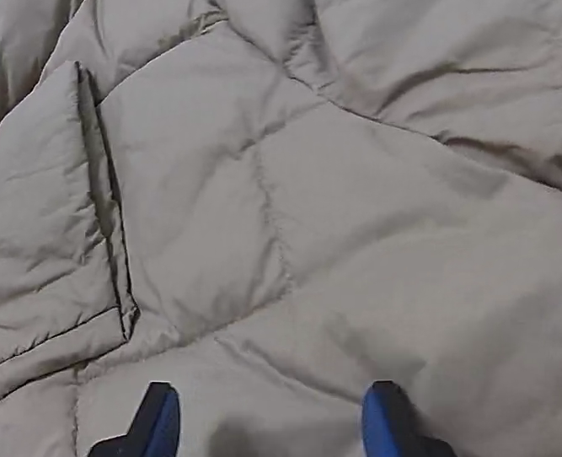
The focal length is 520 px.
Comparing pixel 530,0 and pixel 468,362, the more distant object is pixel 530,0.
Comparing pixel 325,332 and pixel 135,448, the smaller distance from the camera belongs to pixel 135,448.
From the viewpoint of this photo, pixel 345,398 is 12.4 centimeters away.
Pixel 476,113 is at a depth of 13.4 centimeters.
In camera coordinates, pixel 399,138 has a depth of 14.4 centimeters.
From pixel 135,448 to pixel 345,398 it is 5.6 centimeters.
